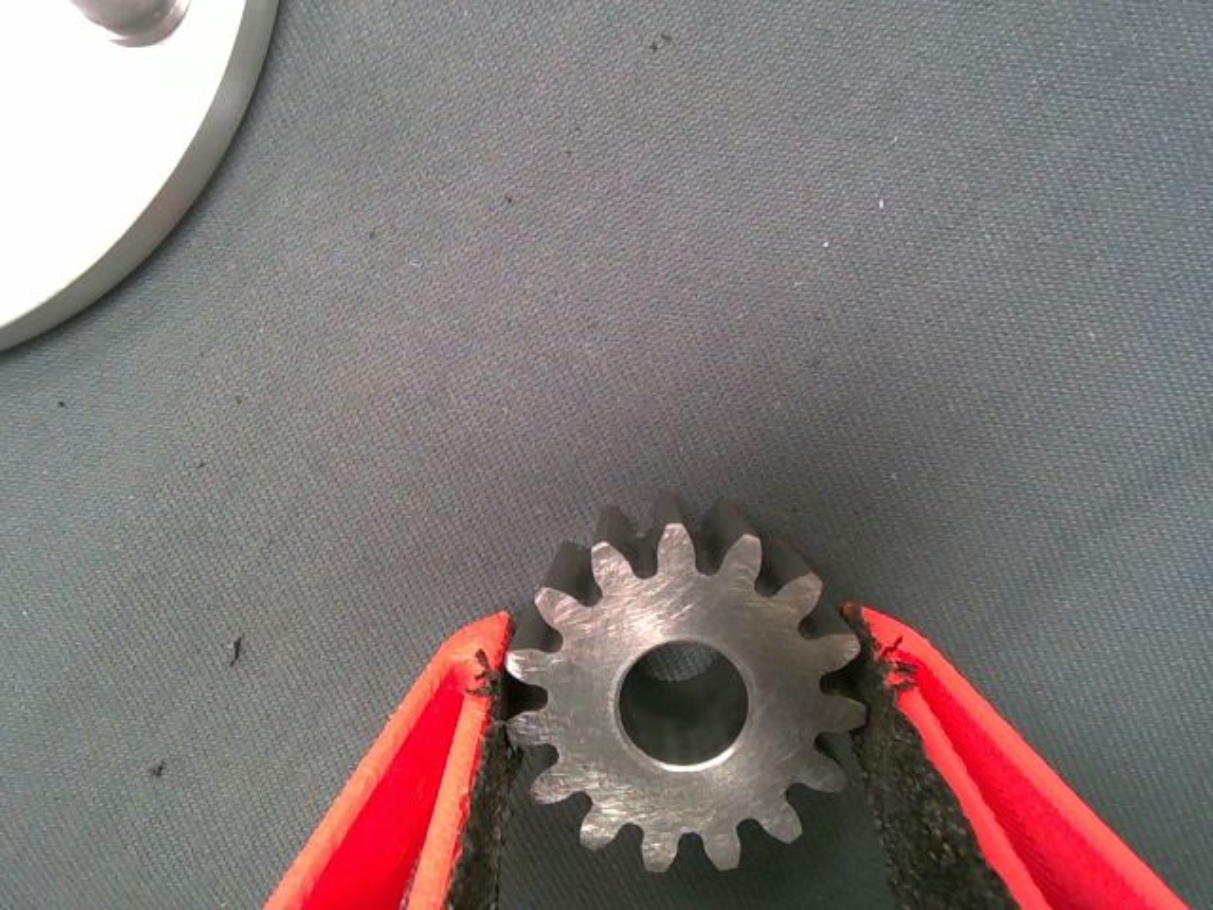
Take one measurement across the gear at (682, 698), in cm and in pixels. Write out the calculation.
True size ≈ 3.6 cm
Endpoints: (591, 803), (801, 563)
Size in pixels = sqrt((801 - 591)^2 + (803 - 563)^2) = 319 px
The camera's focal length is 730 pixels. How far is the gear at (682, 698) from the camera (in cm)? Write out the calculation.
Depth = focal length * true size / size in pixels = 730 * 3.6 / 319 = 8.2 cm
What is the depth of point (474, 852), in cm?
6.7
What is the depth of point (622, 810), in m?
0.083
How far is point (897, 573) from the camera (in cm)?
10.6
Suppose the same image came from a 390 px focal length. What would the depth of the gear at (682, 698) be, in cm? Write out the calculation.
Depth = focal length * true size / size in pixels = 390 * 3.6 / 319 = 4.4 cm
